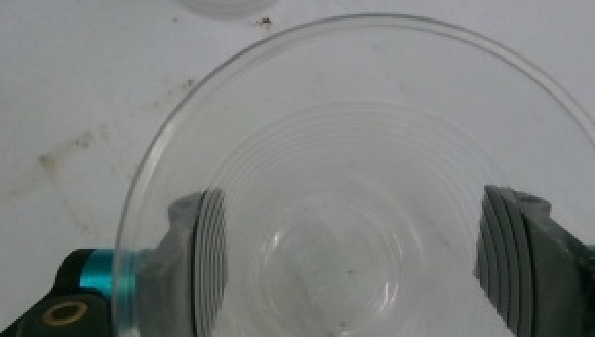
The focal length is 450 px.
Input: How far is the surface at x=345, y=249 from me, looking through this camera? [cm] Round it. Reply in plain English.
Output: In camera coordinates, the surface at x=345, y=249 has a depth of 18 centimeters.
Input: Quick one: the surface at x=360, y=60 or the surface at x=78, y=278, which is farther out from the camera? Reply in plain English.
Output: Of the surface at x=78, y=278 and the surface at x=360, y=60, the camera is farther from the surface at x=360, y=60.
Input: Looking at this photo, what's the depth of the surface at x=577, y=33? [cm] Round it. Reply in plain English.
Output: From the viewpoint of this photo, the surface at x=577, y=33 is 23 centimeters away.
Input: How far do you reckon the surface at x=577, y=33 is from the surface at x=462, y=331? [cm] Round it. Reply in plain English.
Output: The surface at x=577, y=33 and the surface at x=462, y=331 are 17 centimeters apart.
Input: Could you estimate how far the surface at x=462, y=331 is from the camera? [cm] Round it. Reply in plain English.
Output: The surface at x=462, y=331 appears at a camera distance of 17 centimeters.
